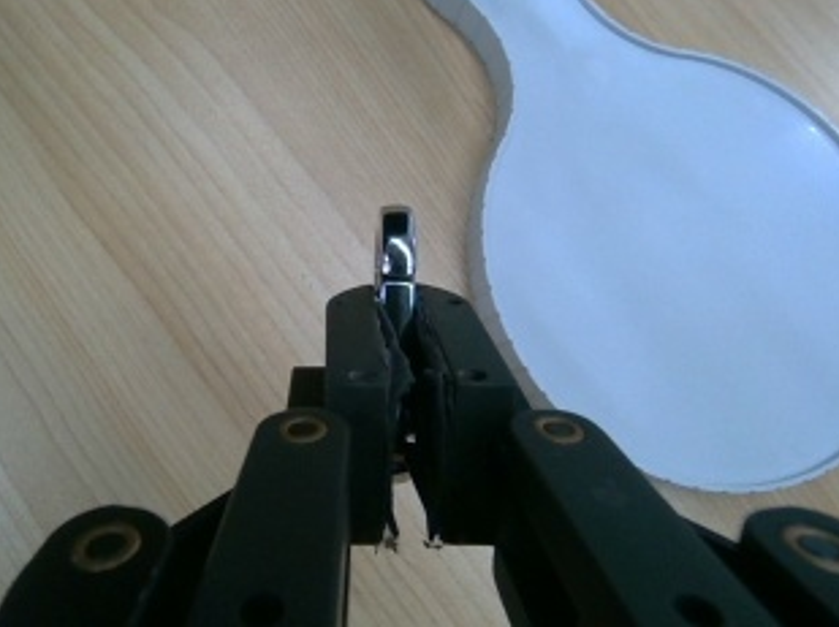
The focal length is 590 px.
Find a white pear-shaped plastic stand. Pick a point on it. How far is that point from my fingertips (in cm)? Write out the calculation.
Where the fingertips would meet: pixel (390, 335), depth ≈ 11.2 cm
White pear-shaped plastic stand: pixel (693, 267), depth ≈ 21.6 cm
Ahead = object depth - fingertip depth = 21.6 - 11.2 = 10.4 cm
Right of the fingertips ≈ 12.0 cm
Down from the fingertips ≈ -1.9 cm
Distance = √(ahead² + right² + down²) = √(10.4² + 12.0² + (-1.9)²) = 16.0 cm
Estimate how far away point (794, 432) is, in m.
0.20
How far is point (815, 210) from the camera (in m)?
0.23
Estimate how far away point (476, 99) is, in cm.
23.4
